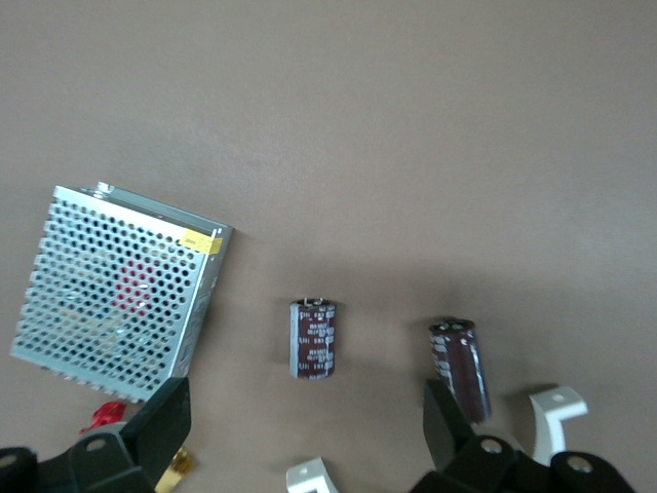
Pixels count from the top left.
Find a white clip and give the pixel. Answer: <556, 408>
